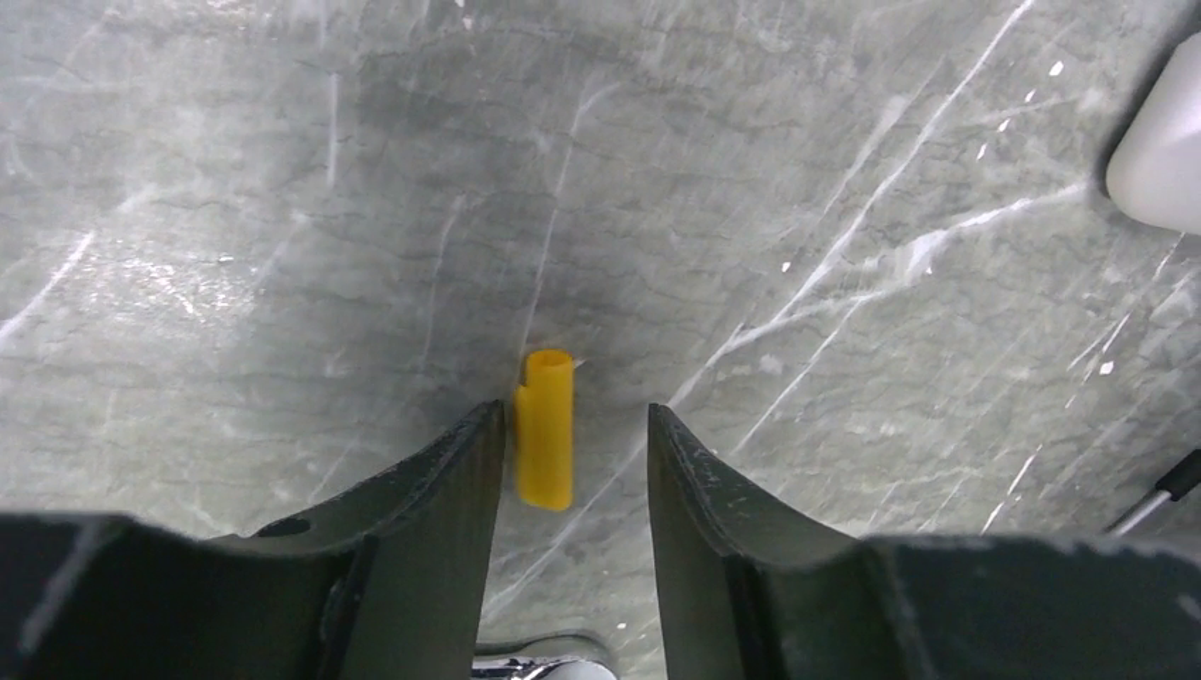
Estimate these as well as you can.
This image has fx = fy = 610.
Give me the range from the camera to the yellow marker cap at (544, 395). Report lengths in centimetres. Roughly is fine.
15cm
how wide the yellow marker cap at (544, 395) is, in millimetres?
13mm
